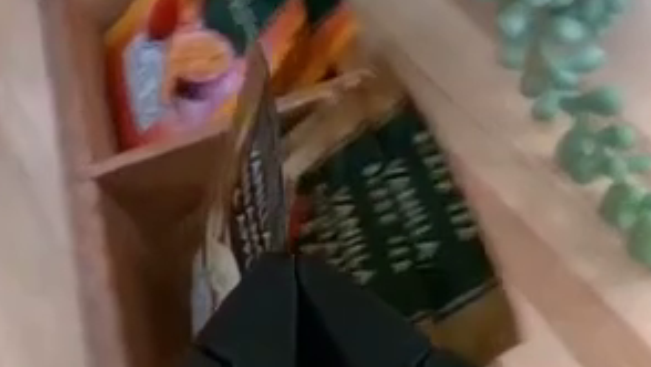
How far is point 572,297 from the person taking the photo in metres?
0.188

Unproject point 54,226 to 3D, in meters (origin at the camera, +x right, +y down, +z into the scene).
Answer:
(-0.085, 0.014, 0.217)

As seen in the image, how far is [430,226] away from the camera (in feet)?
0.446

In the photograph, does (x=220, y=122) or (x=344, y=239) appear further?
(x=220, y=122)

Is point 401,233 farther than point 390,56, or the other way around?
point 390,56

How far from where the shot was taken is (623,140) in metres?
0.190

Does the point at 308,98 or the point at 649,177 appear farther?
the point at 649,177

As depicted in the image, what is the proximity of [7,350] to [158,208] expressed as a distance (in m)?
0.069

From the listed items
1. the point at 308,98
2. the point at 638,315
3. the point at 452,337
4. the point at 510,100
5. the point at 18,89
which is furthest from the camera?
the point at 18,89

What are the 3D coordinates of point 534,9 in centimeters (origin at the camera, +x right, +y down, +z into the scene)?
(5.2, -4.4, 18.8)

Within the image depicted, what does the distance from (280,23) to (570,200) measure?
9.2 centimetres

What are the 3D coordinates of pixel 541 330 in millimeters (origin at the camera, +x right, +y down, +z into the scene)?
(52, 36, 186)

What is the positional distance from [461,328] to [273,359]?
6.3 cm

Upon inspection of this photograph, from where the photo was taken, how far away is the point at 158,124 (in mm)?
187

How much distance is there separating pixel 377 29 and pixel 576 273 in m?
0.096

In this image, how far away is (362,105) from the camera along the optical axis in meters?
0.150

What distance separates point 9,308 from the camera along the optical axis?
0.677ft

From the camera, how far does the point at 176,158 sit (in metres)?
0.171

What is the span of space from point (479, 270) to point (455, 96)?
0.099 metres

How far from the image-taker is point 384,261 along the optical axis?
0.452 feet

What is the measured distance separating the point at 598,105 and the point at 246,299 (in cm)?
13.6

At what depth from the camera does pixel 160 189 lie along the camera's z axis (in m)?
0.176

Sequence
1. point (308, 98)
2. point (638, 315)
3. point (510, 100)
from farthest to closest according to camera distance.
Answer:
1. point (510, 100)
2. point (638, 315)
3. point (308, 98)
